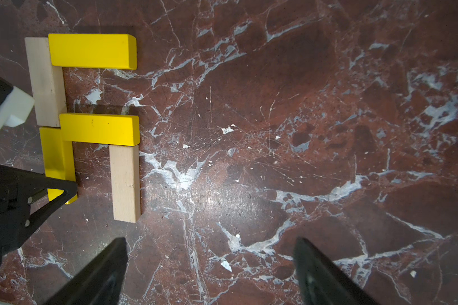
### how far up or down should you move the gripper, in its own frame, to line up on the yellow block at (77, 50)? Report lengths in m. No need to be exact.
Up by 0.07 m

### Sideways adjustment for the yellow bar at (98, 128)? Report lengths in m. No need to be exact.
Left by 0.13 m

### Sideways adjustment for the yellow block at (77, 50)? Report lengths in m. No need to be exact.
Left by 0.14 m

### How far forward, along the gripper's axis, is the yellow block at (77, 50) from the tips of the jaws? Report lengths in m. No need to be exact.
Approx. 0.15 m

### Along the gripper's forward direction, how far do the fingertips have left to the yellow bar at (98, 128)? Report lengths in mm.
Approx. 128 mm

